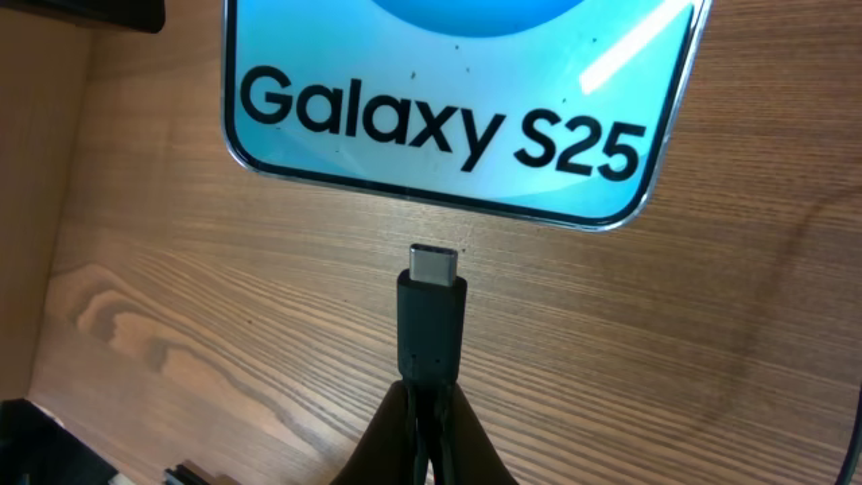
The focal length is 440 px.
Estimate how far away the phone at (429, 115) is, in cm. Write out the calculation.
True size ≈ 7.7 cm
Edge pixels: (224, 115), (675, 115)
Apparent size = 675 − 224 = 451 px
Depth = focal length × true size / apparent size = 440 × 7.7 / 451 = 7.5 cm
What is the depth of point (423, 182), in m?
0.077
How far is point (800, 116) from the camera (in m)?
0.260
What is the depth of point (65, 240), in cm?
66.8
